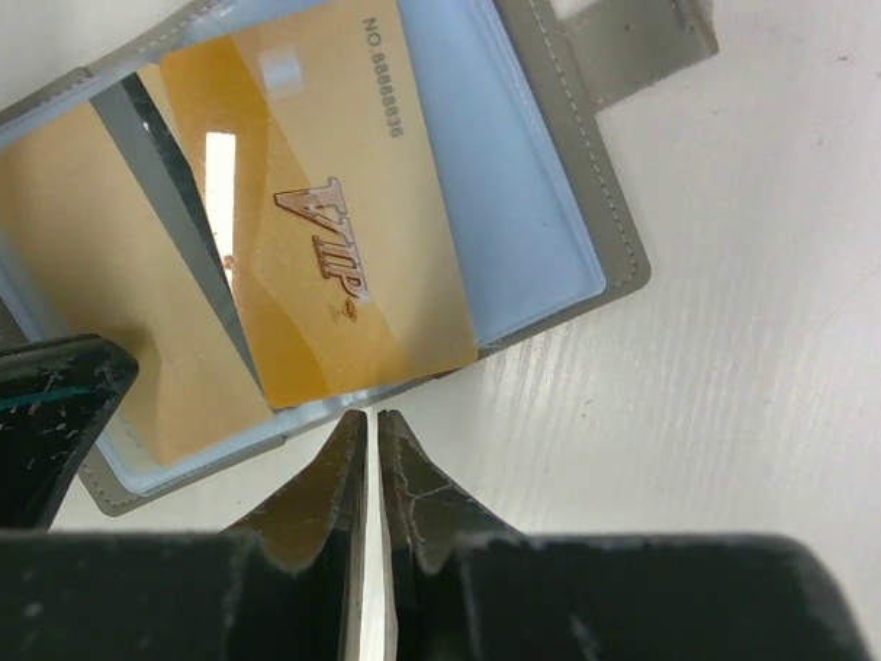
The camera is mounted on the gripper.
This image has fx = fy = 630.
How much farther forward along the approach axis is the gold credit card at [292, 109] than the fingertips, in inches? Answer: 1.9 inches
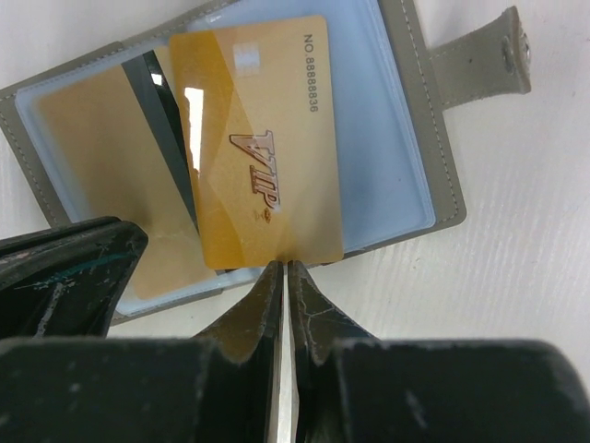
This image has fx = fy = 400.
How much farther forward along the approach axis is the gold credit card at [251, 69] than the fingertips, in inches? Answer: 1.8 inches
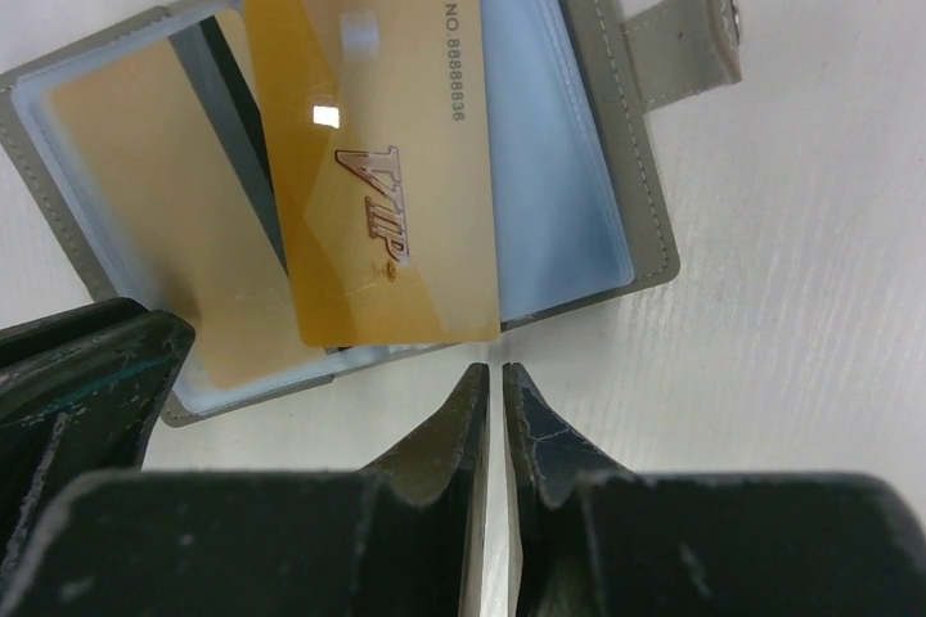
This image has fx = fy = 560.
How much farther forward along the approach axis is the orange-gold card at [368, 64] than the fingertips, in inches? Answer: 1.7 inches
